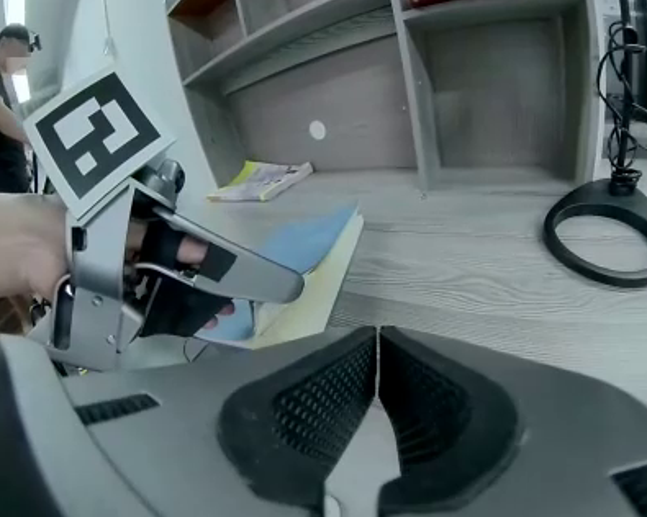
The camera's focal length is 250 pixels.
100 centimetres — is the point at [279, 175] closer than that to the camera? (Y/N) Y
